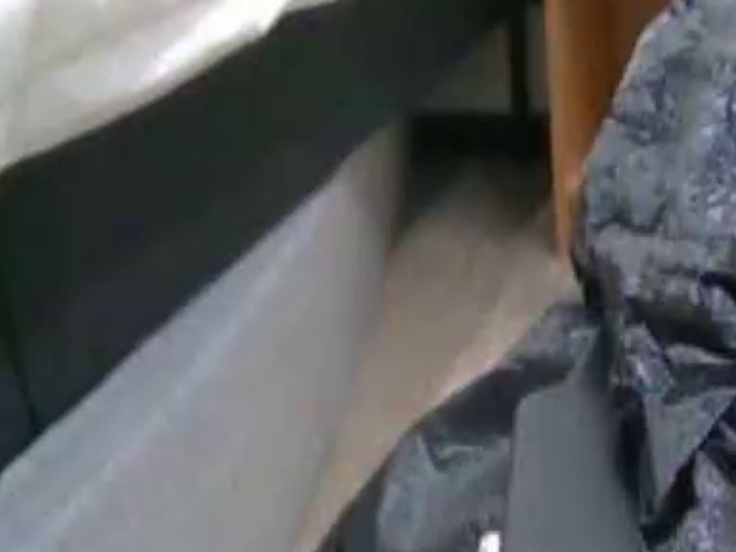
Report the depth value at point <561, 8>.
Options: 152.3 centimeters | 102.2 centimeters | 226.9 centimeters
102.2 centimeters
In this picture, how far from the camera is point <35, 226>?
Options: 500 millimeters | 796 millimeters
500 millimeters
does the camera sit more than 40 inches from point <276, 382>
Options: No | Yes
No
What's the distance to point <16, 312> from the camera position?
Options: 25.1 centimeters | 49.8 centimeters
49.8 centimeters
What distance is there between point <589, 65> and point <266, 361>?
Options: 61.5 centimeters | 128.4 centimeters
61.5 centimeters
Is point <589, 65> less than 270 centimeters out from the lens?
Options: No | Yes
Yes
